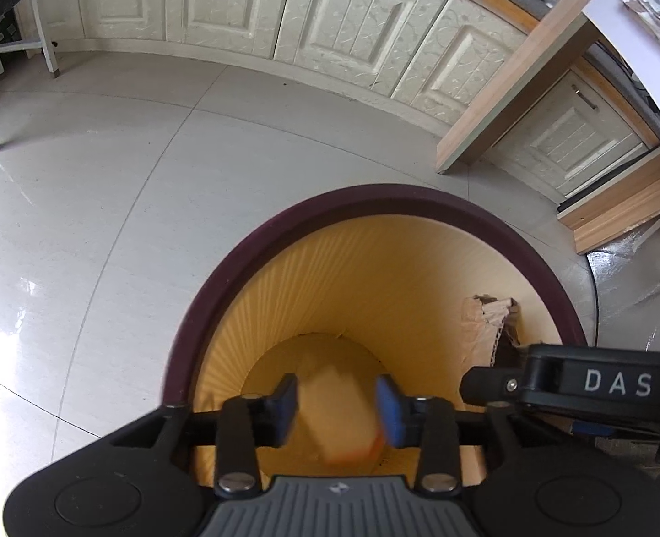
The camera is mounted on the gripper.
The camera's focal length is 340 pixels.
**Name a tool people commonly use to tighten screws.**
A screwdriver

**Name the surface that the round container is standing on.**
The tiled floor

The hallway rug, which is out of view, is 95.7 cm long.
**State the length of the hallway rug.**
The hallway rug is 95.7 cm long.

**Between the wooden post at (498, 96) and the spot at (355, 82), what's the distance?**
~39.4 cm

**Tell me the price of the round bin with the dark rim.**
Can't tell from the photo

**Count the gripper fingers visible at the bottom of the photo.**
There are two gripper fingers.

